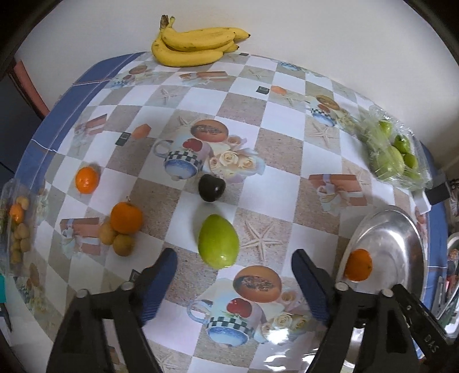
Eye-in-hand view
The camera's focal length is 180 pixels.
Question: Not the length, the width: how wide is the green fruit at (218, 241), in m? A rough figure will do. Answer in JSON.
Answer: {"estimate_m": 0.04}

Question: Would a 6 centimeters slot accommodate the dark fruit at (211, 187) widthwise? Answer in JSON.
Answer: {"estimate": true}

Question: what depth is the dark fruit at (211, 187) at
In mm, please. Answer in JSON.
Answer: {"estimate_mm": 179}

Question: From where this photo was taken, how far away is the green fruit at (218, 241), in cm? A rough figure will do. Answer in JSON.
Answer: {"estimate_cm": 15}

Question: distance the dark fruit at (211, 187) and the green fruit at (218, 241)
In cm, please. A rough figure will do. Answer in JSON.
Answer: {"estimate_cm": 6}

